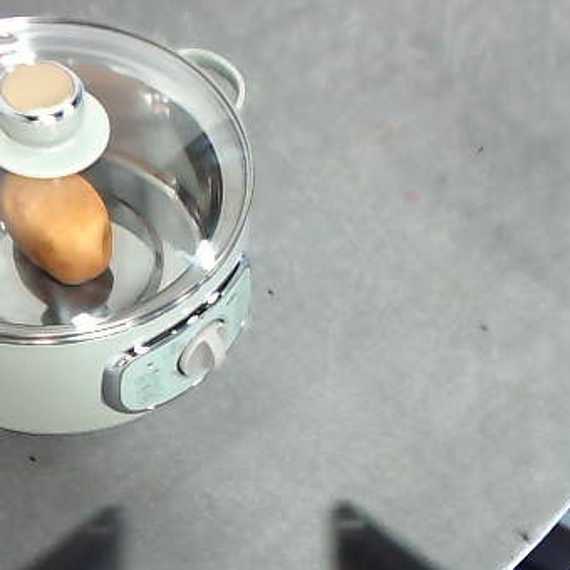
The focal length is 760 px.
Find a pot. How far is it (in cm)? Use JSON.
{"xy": [22, 349], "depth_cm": 39.3}
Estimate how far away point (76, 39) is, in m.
0.471
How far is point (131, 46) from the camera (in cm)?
47.2
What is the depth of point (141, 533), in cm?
48.7
